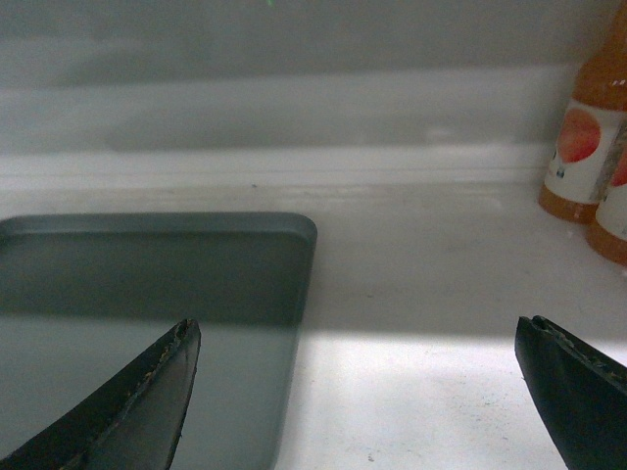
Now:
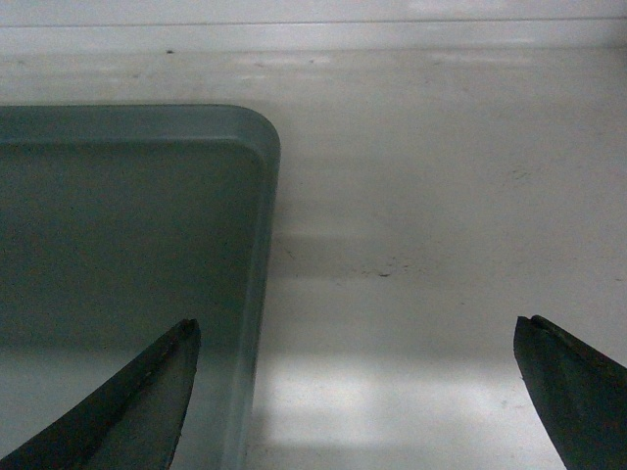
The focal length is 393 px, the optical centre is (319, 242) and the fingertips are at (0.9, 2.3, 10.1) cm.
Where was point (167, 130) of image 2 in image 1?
[251, 225]
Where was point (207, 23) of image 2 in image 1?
[277, 171]
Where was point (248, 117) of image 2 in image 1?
[300, 219]
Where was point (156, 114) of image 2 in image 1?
[248, 217]
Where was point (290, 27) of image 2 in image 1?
[327, 173]
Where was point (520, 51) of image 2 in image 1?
[464, 186]
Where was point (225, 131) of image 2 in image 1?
[286, 227]
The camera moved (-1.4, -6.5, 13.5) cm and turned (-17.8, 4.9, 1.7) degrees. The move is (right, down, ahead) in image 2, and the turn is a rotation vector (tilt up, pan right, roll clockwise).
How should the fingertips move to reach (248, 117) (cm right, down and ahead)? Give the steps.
In image 1: (300, 219)
Lens distortion: small
Without the rotation = (300, 219) rotated by (17.8, -4.9, -1.7) degrees = (261, 90)
Disparity in y = 90 - 117 = -27 px
Pixels from centre = 90 - 242 = -152 px
Depth = (focal length * move down - pixels from centre * move ahead) / disparity = (393 * (-6.5) - (-152) * 13.5) / (-27) = (-2554.5 - (-2052)) / (-27) = -502.5 / (-27) = 18.6 cm
Right of the camera = (x - centre x) * depth / focal length = (248 - 319) * 18.6 / 393 = -3.4 cm
Down from the camera = (y - centre y) * depth / focal length = (117 - 242) * 18.6 / 393 = -5.9 cm
Offset = (right, down, depth) - fingertips = (-3.4, -5.9, 18.6) - (0.9, 2.3, 10.1) = (-4.3, -8.2, 8.5) cm
Is that point where the fingertips would close? no
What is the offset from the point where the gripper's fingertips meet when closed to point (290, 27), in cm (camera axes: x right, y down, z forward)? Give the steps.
In image 1: (327, 173)
Lens distortion: small
Without the rotation = (327, 173) rotated by (17.8, -4.9, -1.7) degrees = (288, 35)
Disparity in y = 35 - 27 = 8 px, too small to triangulate
Depth ≈ 24.5 cm
Right of the camera = (x - centre x) * depth / focal length = (290 - 319) * 24.5 / 393 = -1.8 cm
Down from the camera = (y - centre y) * depth / focal length = (27 - 242) * 24.5 / 393 = -13.4 cm
Offset = (right, down, depth) - fingertips = (-1.8, -13.4, 24.5) - (0.9, 2.3, 10.1) = (-2.7, -15.7, 14.4) cm
Is that point where the fingertips would close? no
